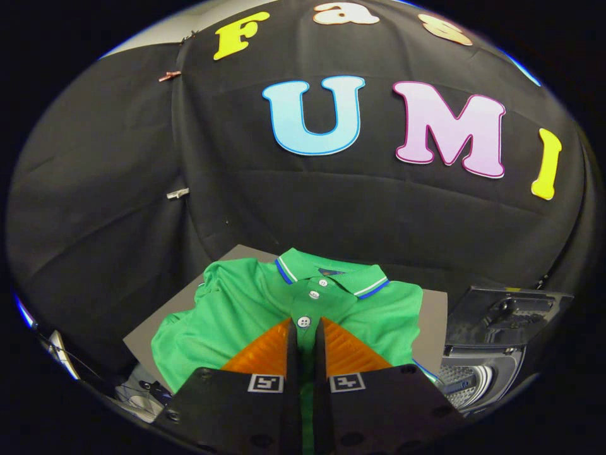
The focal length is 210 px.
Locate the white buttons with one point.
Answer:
(305, 321)

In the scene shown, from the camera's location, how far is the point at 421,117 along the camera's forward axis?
1.463 feet

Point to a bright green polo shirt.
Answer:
(252, 309)

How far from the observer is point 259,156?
2.337 feet

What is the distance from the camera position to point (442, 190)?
1.749ft

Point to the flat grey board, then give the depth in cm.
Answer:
[435,316], 20.9 cm

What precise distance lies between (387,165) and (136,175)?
3.114 feet

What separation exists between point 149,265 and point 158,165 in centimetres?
52.1

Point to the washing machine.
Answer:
[482,373]

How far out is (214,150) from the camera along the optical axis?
0.762 meters

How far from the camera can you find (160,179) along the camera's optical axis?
0.734 metres

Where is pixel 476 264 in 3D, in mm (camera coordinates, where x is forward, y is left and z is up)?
(584, -675, -156)

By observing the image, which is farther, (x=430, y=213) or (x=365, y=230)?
(x=365, y=230)

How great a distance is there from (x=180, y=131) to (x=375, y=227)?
0.959m

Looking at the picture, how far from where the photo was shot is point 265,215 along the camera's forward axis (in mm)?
849

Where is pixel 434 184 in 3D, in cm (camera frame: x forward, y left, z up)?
(53.7, -40.6, 15.9)

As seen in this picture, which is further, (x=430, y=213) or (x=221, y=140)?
(x=221, y=140)

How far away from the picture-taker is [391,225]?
0.666 m

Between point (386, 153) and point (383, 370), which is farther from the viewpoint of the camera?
point (386, 153)

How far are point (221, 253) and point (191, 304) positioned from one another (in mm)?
801

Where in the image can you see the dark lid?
(505, 313)

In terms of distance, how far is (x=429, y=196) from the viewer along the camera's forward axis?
0.563 meters
